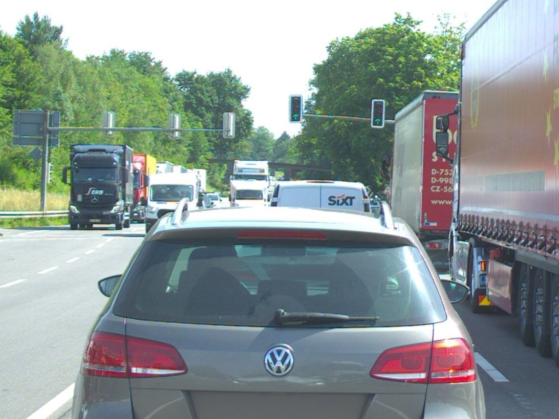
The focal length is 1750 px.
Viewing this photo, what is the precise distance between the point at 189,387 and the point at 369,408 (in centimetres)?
68

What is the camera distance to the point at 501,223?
873 inches

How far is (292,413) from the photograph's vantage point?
6.71 meters

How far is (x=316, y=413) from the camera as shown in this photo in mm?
6646

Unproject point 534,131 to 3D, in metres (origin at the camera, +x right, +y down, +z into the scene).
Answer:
(2.74, -0.84, 18.76)

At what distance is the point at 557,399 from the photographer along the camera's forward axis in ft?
44.5

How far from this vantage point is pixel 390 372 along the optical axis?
21.7ft

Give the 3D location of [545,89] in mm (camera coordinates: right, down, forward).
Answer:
(2703, -1207, 17699)

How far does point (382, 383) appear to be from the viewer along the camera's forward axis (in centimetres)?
663

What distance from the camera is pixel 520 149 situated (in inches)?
794

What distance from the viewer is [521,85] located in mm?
20209

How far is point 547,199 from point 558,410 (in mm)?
4870

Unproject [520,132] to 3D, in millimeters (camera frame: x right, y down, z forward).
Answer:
(2787, -886, 20197)

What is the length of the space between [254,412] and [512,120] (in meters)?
14.7

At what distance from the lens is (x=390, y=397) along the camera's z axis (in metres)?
6.61

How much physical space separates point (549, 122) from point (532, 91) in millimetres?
1890

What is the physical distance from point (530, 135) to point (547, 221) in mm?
1685
